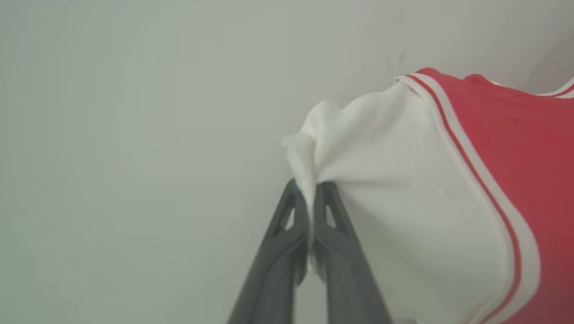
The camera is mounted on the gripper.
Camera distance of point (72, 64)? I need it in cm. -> 25 cm
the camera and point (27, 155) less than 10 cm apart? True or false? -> false
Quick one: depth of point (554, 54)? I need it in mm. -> 263 mm
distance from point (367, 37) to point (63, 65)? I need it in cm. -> 23 cm
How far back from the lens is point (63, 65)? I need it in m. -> 0.25 m
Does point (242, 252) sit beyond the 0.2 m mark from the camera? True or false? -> true
